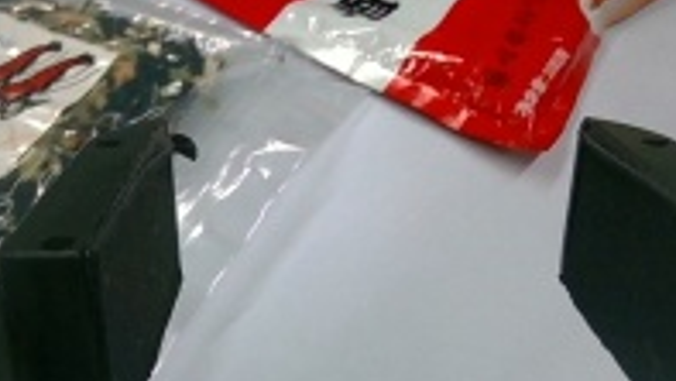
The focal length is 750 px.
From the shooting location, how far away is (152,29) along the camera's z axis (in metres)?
0.29

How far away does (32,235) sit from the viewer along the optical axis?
7.8 centimetres

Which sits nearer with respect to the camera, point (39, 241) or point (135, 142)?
point (39, 241)

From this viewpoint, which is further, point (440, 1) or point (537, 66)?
point (440, 1)

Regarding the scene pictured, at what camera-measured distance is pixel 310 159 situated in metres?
0.26

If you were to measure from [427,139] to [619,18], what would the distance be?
117 mm

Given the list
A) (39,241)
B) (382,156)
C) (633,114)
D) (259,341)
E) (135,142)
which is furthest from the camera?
(633,114)

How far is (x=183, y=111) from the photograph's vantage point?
257 mm

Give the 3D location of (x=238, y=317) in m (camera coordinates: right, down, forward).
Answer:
(-0.030, 0.038, 0.221)

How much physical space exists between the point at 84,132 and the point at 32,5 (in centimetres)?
7.7

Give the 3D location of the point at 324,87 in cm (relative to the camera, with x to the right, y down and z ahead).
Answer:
(-0.5, -3.9, 28.1)

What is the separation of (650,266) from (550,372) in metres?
0.14

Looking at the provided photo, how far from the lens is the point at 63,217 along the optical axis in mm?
82

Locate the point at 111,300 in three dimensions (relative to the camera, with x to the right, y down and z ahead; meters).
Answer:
(-0.024, 0.012, 0.080)

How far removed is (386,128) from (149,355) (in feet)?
0.64

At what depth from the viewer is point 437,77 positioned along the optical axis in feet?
0.94

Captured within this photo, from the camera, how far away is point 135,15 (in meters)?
0.29

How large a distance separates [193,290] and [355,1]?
155 millimetres

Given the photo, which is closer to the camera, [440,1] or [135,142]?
[135,142]

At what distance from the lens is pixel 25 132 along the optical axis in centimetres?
24.3

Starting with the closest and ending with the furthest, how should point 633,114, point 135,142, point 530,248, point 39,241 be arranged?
point 39,241 < point 135,142 < point 530,248 < point 633,114

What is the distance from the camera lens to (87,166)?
94 mm
